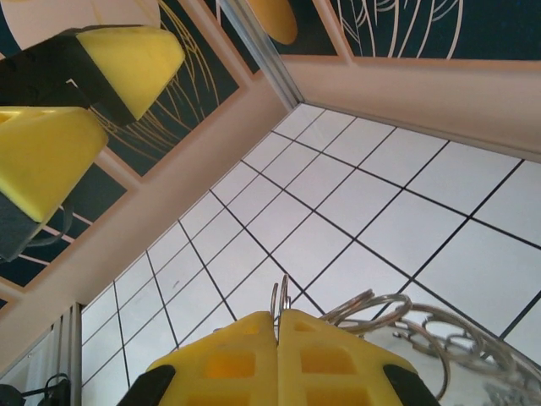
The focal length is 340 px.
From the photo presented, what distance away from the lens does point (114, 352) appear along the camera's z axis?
0.59 metres

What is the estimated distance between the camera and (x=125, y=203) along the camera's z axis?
75.9cm

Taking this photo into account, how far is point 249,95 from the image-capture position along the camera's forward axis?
798 millimetres

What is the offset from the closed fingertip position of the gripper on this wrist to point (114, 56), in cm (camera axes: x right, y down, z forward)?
(-9.5, -12.4, 10.5)

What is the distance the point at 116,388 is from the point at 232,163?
0.53 meters

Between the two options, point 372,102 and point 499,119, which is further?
point 372,102

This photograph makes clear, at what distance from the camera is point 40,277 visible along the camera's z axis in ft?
2.40

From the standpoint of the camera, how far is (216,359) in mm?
70

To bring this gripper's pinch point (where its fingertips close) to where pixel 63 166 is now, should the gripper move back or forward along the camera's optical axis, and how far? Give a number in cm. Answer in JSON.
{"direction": "forward", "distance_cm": 2.1}

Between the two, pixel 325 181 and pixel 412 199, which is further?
pixel 325 181

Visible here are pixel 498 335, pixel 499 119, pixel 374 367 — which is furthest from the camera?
pixel 499 119

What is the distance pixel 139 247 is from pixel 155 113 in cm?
32.2

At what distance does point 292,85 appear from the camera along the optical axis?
0.81m

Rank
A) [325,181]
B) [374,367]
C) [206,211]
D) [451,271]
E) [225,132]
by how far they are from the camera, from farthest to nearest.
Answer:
[225,132] > [206,211] > [325,181] > [451,271] > [374,367]

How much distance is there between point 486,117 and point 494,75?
6.7 centimetres

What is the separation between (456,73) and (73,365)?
31.20 inches

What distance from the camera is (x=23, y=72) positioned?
0.18m

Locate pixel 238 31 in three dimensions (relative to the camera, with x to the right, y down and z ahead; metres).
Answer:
(-0.069, -0.381, 0.725)

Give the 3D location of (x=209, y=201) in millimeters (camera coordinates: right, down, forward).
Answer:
(-135, -11, 742)

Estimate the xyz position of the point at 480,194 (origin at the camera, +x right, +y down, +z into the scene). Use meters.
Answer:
(0.252, -0.015, 0.397)

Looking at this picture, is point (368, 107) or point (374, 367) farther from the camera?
point (368, 107)

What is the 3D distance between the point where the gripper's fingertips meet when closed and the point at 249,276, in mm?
440

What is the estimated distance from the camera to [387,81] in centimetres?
53.0

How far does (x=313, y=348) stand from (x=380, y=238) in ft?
1.28

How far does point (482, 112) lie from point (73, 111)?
1.549 ft

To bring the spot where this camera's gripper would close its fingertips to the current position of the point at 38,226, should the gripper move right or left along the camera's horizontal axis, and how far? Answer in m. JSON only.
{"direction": "left", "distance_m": 0.085}

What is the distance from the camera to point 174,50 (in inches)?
7.62
